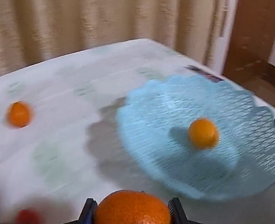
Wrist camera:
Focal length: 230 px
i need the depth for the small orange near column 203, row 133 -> 277 mm
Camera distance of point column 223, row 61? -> 1548 mm
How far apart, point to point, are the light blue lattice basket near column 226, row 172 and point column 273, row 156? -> 64 mm
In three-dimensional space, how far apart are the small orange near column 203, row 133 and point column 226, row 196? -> 96 mm
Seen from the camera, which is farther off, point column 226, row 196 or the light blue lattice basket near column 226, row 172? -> the light blue lattice basket near column 226, row 172
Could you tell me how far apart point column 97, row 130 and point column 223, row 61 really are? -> 1467 mm
